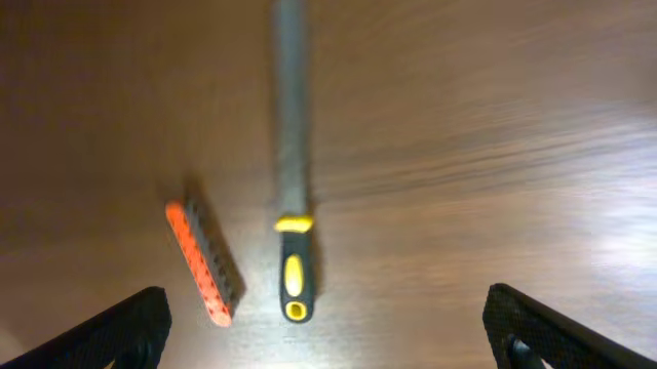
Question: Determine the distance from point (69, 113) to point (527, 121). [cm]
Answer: 32.5 centimeters

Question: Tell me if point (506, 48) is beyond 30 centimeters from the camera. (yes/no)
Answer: no

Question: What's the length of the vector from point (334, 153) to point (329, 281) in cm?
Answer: 11.5 centimeters

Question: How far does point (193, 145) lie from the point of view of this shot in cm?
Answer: 24.7 centimeters

